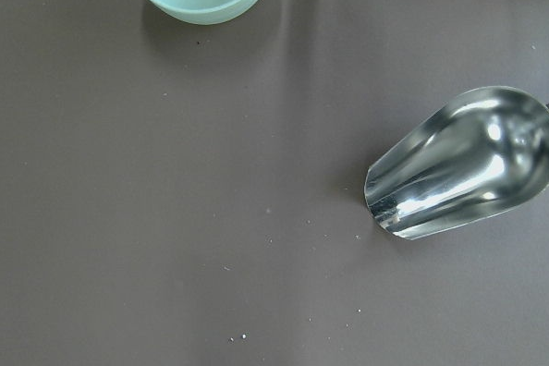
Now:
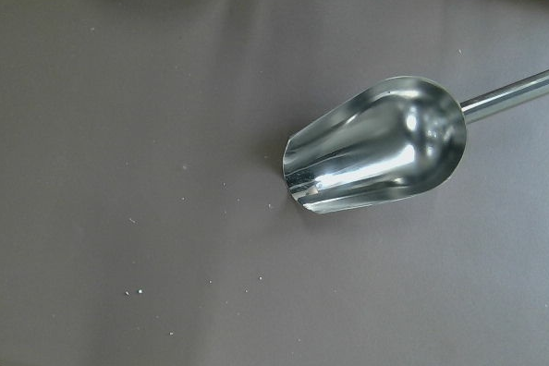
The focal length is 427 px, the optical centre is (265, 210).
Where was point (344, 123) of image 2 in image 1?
[423, 145]
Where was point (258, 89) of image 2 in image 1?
[328, 123]
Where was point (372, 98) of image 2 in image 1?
[449, 115]
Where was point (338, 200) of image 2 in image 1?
[428, 223]
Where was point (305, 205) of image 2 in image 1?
[394, 233]
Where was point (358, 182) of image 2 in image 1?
[445, 202]
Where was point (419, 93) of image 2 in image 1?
[499, 102]
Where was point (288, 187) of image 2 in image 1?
[374, 216]
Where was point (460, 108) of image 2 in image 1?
[548, 110]
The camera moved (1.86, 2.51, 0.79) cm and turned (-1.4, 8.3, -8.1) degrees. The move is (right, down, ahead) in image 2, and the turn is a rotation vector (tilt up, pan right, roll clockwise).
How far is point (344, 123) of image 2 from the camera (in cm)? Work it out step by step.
In image 1: (423, 145)
Lens distortion: small
Without the rotation = (423, 145) rotated by (1.4, -8.3, 8.1) degrees = (364, 155)
Parallax in y = 155 - 123 = 32 px
Pixels from centre = 155 - 210 = -55 px
Depth = (focal length * move down - pixels from centre * move ahead) / parallax = (427 * 2.51 - (-55) * 0.79) / 32 = (1071.77 - (-43.45)) / 32 = 1115.22 / 32 = 34.9 cm
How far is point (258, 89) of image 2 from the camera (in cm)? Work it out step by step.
In image 1: (328, 123)
Lens distortion: small
Without the rotation = (328, 123) rotated by (1.4, -8.3, 8.1) degrees = (278, 119)
Parallax in y = 119 - 89 = 30 px
Pixels from centre = 119 - 210 = -91 px
Depth = (focal length * move down - pixels from centre * move ahead) / parallax = (427 * 2.51 - (-91) * 0.79) / 30 = (1071.77 - (-71.89)) / 30 = 1143.66 / 30 = 38.1 cm
